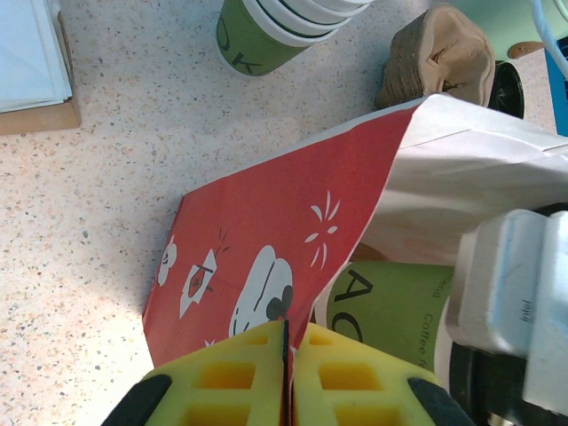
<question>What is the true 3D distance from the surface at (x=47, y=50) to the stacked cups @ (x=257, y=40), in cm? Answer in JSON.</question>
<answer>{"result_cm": 13.8}</answer>
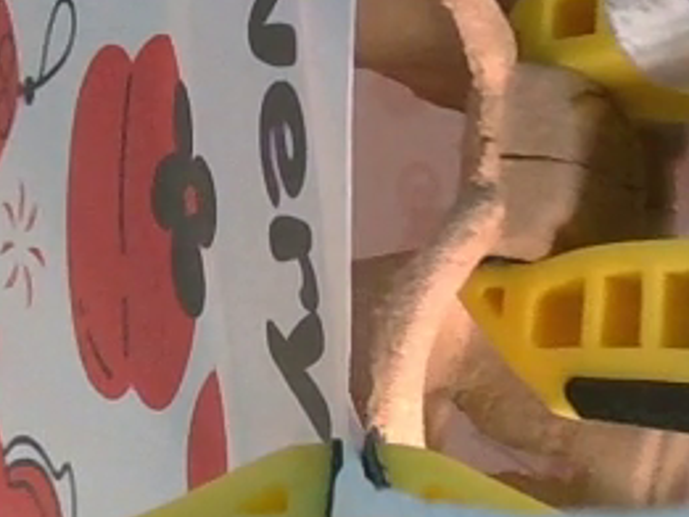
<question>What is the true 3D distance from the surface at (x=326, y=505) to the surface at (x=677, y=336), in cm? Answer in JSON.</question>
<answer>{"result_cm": 7.8}</answer>
